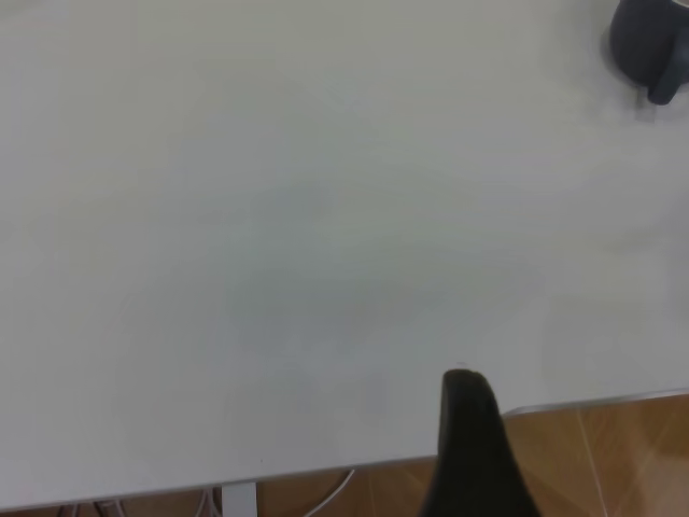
What depth does the camera see the cup near <650, 42> at?
A. 318 mm
B. 489 mm
Answer: B
So how far away from us is the surface at <542, 192> in this picture?
A. 1942 mm
B. 999 mm
C. 514 mm
Answer: C
which one closer to camera, the surface at <314, 404> or the surface at <233, 126>?
A. the surface at <314, 404>
B. the surface at <233, 126>
Answer: A
how far away is the surface at <84, 371> from the camera in this shot
A. 466 mm
B. 112 mm
C. 228 mm
D. 55 mm
Answer: A
the depth at the surface at <117, 464>?
A. 437 mm
B. 4007 mm
C. 914 mm
D. 1914 mm
Answer: A
